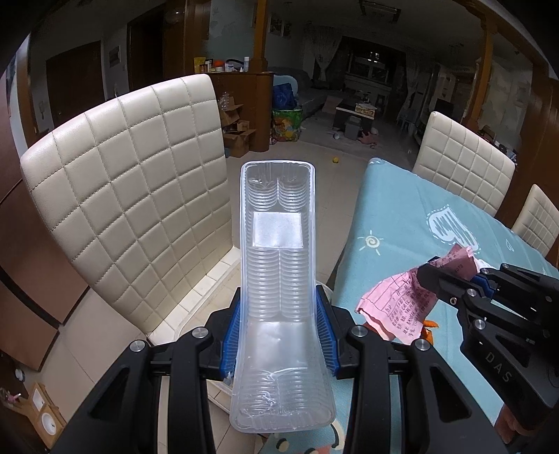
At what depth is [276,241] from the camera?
0.472ft

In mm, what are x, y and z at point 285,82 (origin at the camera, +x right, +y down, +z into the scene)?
(66, -1884, 2123)

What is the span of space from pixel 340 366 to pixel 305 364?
0.059 metres

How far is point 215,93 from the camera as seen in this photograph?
70.43 inches

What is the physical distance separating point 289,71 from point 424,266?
4.881m

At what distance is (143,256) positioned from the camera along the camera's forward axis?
359mm

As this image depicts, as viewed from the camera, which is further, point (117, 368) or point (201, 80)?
point (201, 80)

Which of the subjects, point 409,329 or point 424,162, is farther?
point 424,162

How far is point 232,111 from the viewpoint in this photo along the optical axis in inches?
70.54

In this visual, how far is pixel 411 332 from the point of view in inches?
4.46

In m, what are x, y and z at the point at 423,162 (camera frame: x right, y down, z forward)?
(0.451, -0.236, 0.532)

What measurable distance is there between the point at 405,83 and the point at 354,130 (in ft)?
10.956

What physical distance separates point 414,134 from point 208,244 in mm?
4758

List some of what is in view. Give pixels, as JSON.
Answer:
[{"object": "clear plastic tray", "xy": [277, 265]}]

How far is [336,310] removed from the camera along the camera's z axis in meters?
0.094

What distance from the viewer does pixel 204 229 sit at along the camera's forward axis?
504 millimetres

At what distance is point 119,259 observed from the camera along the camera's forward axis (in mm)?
301

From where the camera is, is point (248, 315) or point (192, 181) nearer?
point (248, 315)
